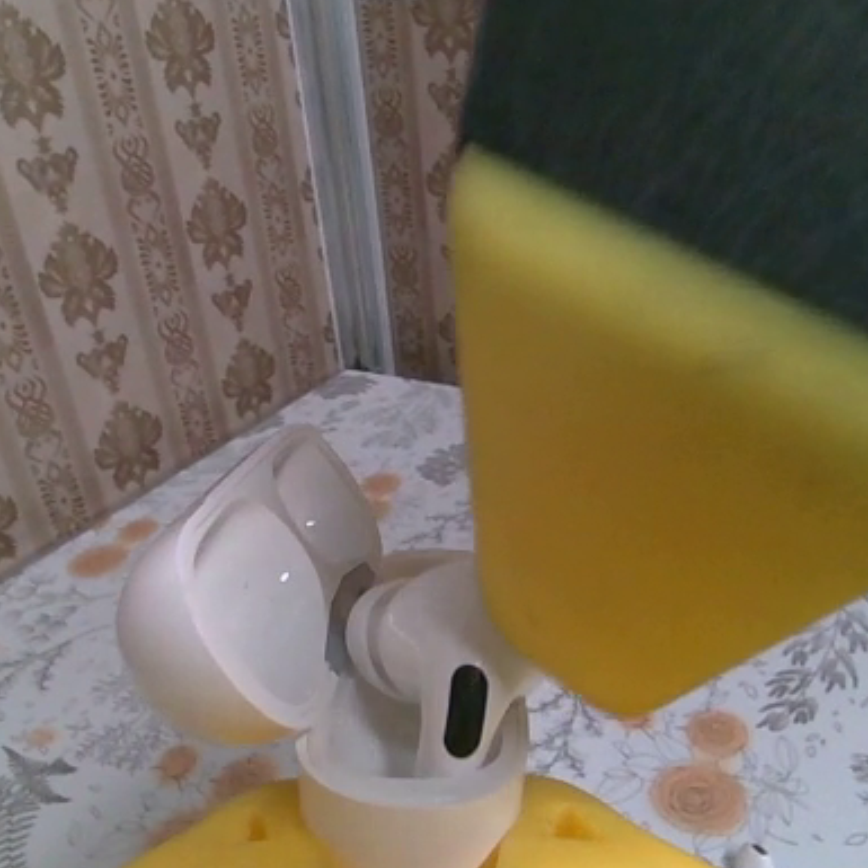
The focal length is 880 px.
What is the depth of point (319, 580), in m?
0.10
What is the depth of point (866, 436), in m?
0.04
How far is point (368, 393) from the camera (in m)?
0.79
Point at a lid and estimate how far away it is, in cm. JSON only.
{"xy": [240, 594], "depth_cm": 7.8}
